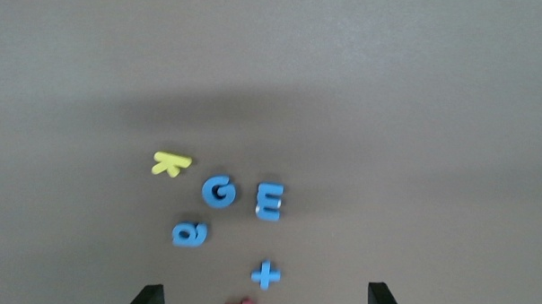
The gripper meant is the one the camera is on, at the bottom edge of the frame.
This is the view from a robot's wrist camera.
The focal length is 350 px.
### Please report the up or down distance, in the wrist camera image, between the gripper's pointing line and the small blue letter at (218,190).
Up 0.015 metres

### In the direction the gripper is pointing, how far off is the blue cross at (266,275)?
0.188 metres

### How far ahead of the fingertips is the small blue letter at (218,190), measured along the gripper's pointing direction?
0.175 metres

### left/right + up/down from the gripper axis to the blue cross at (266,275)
Left 0.011 metres; down 0.077 metres

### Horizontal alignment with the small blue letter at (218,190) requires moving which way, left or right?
Left

